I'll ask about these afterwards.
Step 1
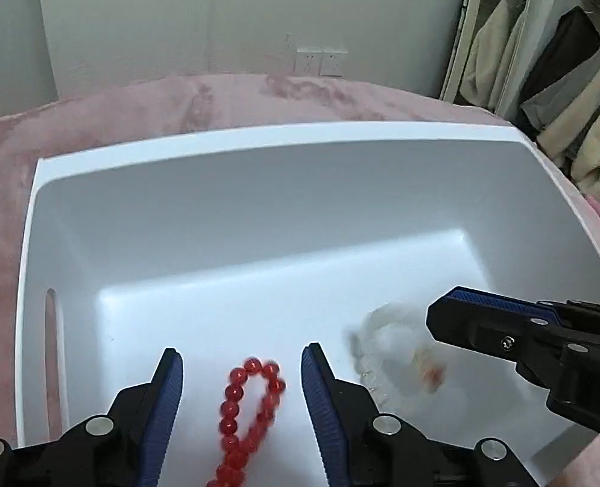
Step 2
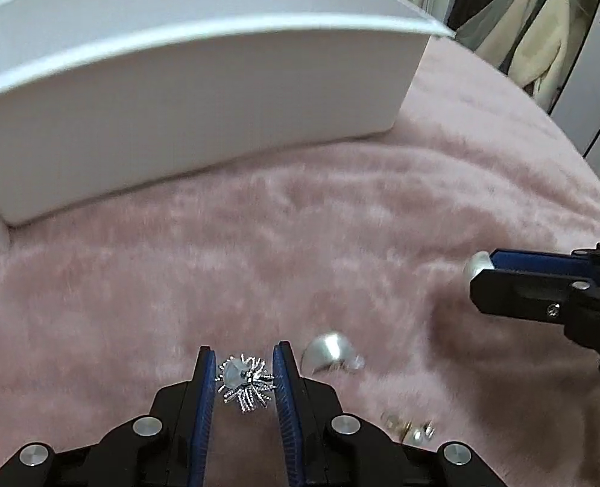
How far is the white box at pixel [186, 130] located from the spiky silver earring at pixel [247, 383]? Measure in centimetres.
about 13.4 cm

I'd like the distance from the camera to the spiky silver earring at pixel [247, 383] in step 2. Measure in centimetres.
about 11.5 cm

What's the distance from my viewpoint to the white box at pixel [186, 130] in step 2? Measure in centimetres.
about 18.4 cm

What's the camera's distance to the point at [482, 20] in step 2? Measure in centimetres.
about 132.1 cm

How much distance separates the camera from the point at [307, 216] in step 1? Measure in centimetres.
about 20.6 cm

